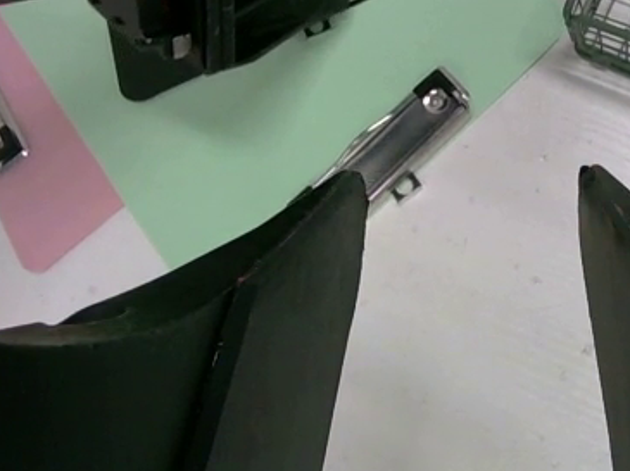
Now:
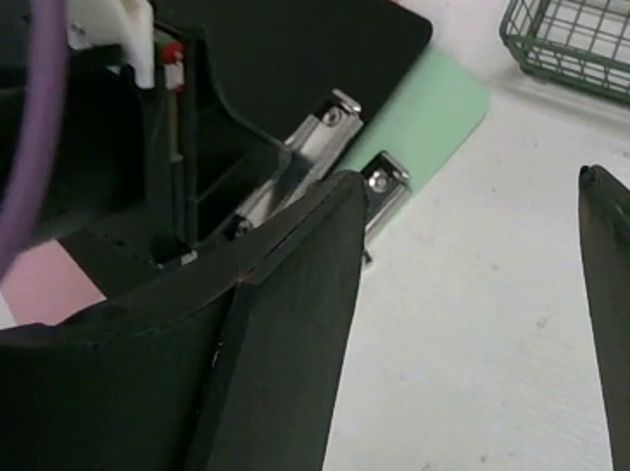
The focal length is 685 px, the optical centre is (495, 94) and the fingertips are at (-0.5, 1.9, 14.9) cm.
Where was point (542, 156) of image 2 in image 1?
[596, 155]
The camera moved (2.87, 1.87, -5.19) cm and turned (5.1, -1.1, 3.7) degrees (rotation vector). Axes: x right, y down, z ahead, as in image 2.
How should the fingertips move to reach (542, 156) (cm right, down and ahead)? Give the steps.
Same point in image 1: (596, 155)
Lens distortion: small
Without the rotation = (596, 155) rotated by (-5.1, 1.1, -3.7) degrees = (617, 210)
Shift in x = 617 - 542 = 75 px
Pixels from centre = 617 - 495 = 122 px
Depth = (focal length * move right - pixels from centre * move ahead) / shift = (685 * 2.87 - 122 * (-5.19)) / 75 = (1965.95 - (-633.18)) / 75 = 2599.13 / 75 = 34.7 cm
Right of the camera = (x - centre x) * depth / focal length = (542 - 495) * 34.7 / 685 = 2.4 cm
Down from the camera = (y - centre y) * depth / focal length = (156 - 94) * 34.7 / 685 = 3.1 cm
Offset = (right, down, depth) - fingertips = (2.4, 3.1, 34.7) - (-0.5, 1.9, 14.9) = (2.9, 1.2, 19.8) cm
Between the fingers? no
